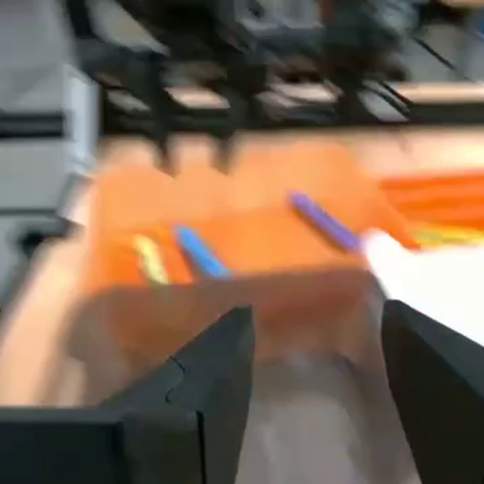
### In the left-right direction, how far is the purple marker @ (343, 237) from the fingers? Report lengths in inches.
right 2.3

### camera to the blue marker @ (191, 242) distance pls
Report lengths in inches.
16.5

### What's the left-right separation from the fingertips to the blue marker @ (191, 242)? Report lengths in inches.
left 3.5

### fingertips to the purple marker @ (343, 237), forward component along the approach axis only? Report lengths in inches.
12.1

